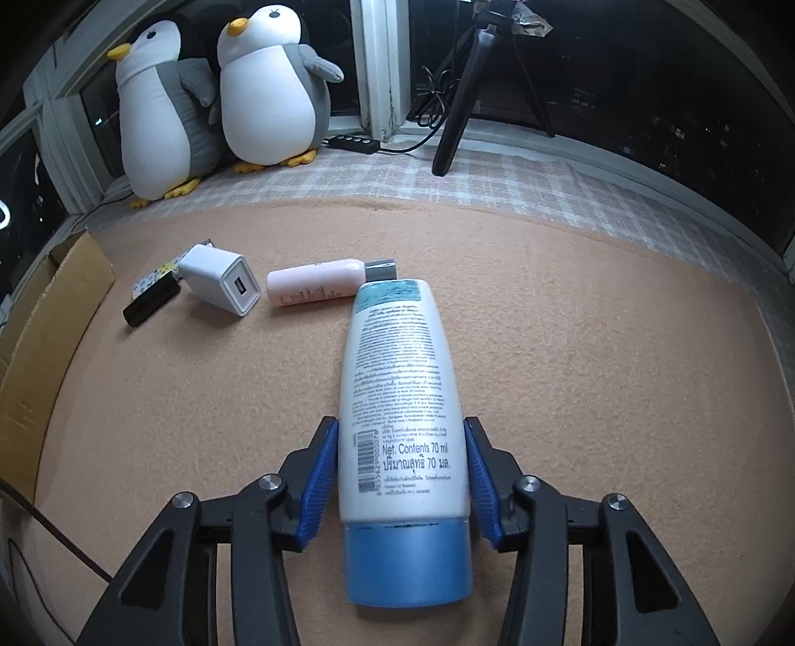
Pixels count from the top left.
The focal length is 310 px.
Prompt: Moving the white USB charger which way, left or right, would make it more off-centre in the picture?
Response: left

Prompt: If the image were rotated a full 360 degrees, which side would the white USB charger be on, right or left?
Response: left

